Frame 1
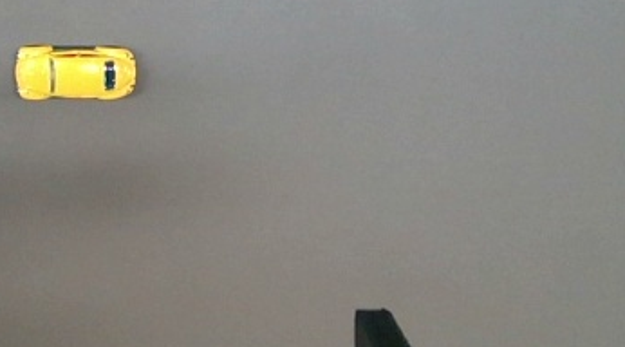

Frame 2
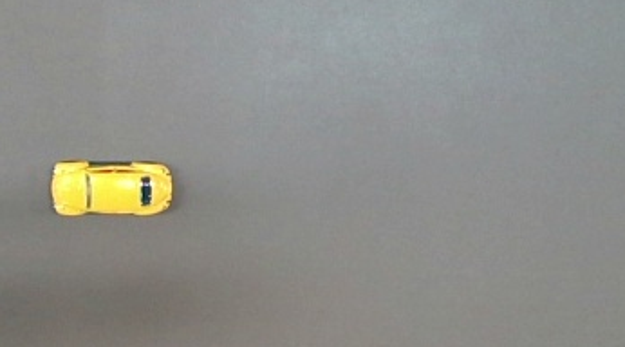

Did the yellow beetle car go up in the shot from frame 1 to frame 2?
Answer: no
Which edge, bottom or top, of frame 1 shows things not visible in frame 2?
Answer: bottom
